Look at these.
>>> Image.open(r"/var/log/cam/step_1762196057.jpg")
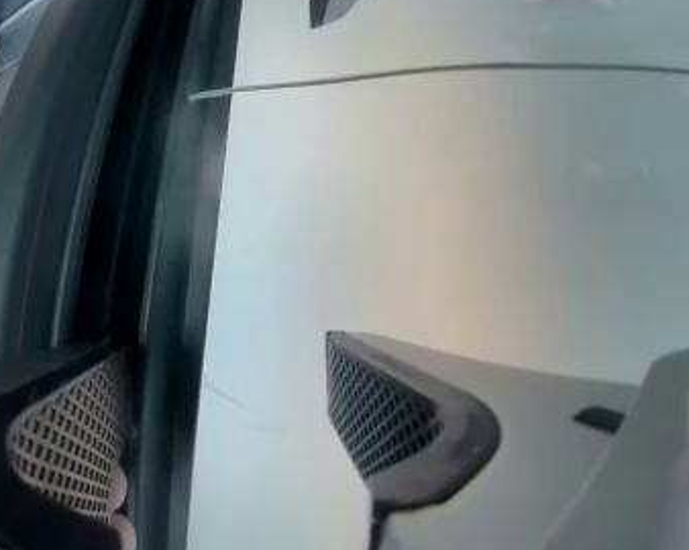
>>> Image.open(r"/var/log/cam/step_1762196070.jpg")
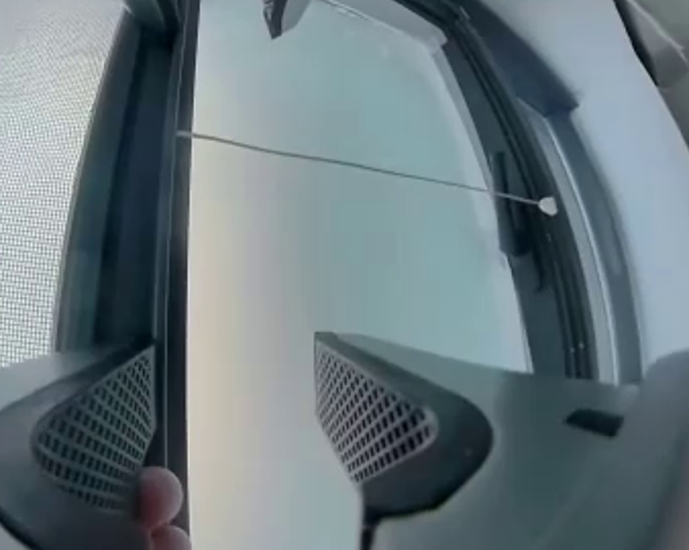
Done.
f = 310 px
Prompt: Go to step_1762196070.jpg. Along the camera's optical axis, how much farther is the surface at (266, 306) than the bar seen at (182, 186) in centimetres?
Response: ~9.2cm

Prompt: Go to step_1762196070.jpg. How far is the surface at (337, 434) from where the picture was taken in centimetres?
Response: ~11.9cm

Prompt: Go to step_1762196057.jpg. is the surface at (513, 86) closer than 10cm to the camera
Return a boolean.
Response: false

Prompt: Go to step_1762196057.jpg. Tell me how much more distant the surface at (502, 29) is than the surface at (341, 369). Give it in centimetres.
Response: ~5.5cm

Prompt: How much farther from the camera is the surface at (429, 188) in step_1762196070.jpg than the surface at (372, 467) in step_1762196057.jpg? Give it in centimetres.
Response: 26.0cm

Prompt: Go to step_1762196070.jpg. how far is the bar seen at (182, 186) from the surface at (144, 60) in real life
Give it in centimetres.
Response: ~6.8cm

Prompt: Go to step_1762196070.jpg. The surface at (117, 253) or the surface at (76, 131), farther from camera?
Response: the surface at (76, 131)

